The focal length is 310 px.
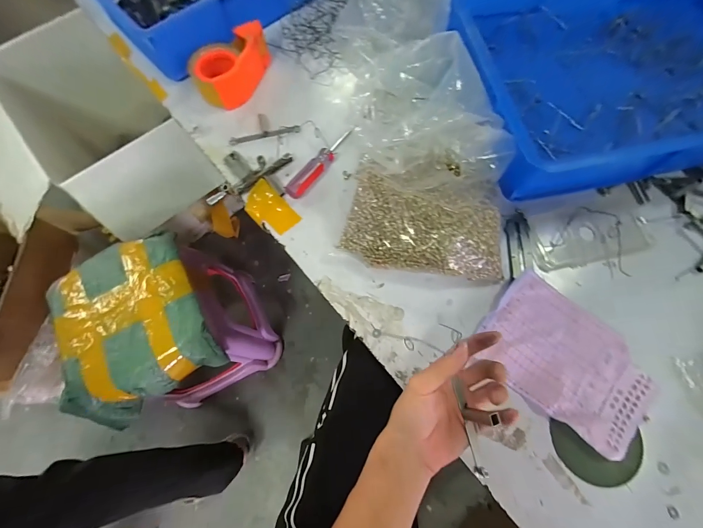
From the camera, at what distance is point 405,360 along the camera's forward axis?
0.41m

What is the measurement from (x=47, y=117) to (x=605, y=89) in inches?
57.22

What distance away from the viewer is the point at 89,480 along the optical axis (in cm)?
57.2

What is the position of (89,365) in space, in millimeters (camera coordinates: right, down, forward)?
(-517, 201, 616)

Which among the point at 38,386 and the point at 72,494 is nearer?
the point at 72,494

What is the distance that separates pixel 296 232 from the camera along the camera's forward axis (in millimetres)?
463

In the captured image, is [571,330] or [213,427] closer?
[571,330]

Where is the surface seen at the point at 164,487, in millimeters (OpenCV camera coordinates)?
(-393, 468, 655)

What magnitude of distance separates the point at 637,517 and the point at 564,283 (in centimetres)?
27.6

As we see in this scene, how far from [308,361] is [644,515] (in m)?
0.87

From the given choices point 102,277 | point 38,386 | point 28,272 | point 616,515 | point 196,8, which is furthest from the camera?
point 38,386

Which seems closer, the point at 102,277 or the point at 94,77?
the point at 102,277

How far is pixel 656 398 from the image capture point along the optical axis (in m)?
0.40

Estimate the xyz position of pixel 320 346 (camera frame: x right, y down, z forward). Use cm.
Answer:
(-10.6, 28.4, 108.1)

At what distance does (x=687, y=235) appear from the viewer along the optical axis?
46.1 centimetres

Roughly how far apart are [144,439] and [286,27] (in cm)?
121.5

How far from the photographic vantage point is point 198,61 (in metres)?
0.51

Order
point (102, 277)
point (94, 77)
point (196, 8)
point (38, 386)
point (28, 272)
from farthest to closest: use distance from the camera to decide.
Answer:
point (94, 77) → point (38, 386) → point (28, 272) → point (102, 277) → point (196, 8)

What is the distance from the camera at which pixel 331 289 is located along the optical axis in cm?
43.8

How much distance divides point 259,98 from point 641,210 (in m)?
0.65

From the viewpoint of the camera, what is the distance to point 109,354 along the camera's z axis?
2.055 feet

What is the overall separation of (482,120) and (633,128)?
0.28 meters

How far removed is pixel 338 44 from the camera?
0.57 m
